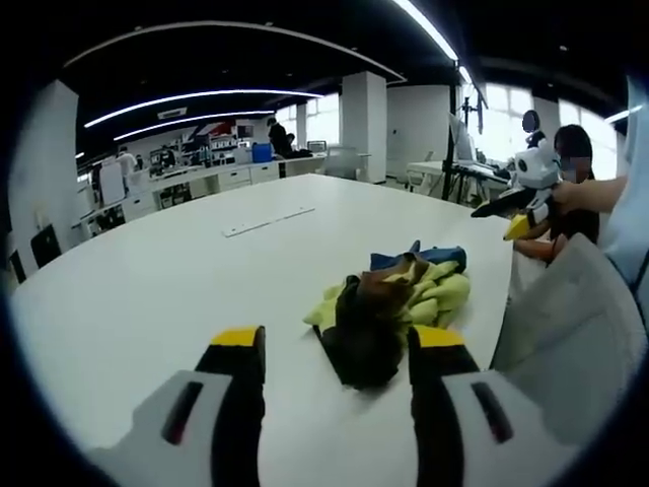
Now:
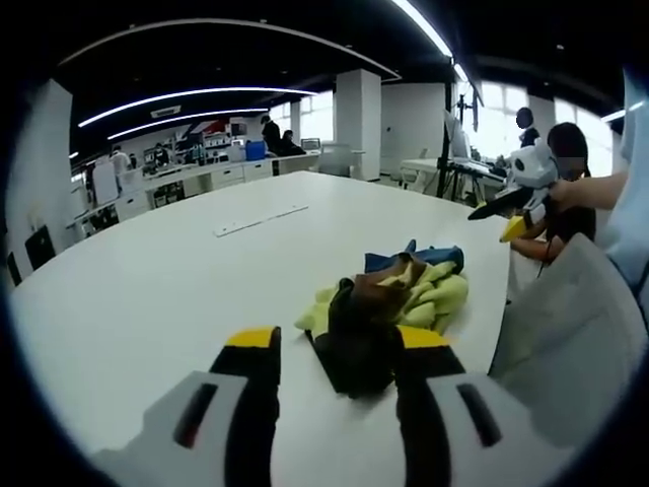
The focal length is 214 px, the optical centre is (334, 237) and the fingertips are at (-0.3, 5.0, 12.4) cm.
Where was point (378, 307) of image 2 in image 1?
[383, 304]
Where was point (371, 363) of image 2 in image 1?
[375, 357]
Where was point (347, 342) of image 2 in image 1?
[353, 337]
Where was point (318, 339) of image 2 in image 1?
[326, 333]
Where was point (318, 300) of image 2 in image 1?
[326, 298]
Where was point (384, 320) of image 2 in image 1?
[389, 315]
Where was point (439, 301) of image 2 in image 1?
[442, 298]
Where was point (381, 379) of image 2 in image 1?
[386, 373]
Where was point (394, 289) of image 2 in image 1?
[398, 285]
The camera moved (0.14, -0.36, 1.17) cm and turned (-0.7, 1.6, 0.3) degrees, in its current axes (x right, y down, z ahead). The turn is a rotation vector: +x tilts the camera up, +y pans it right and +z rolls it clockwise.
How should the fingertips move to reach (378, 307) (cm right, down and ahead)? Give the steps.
In image 1: (383, 304)
Lens distortion: small
Without the rotation = (383, 304) rotated by (0.7, -1.6, -0.3) degrees = (377, 301)
Shift in y = 301 - 307 = -6 px, too small to triangulate
Depth by eye ≈ 18.8 cm
Right of the camera ≈ 4.1 cm
Down from the camera ≈ 6.5 cm
Offset = (right, down, depth) - fingertips = (4.1, 6.5, 18.8) - (-0.3, 5.0, 12.4) = (4.4, 1.5, 6.4) cm
If I closed now, would that point be between the fingertips? no
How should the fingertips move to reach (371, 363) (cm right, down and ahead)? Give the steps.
In image 1: (375, 357)
Lens distortion: too large to triangulate
Depth by eye ≈ 15.9 cm
Right of the camera ≈ 3.2 cm
Down from the camera ≈ 10.8 cm
Offset = (right, down, depth) - fingertips = (3.2, 10.8, 15.9) - (-0.3, 5.0, 12.4) = (3.5, 5.8, 3.5) cm
If I closed now, would that point be between the fingertips? no
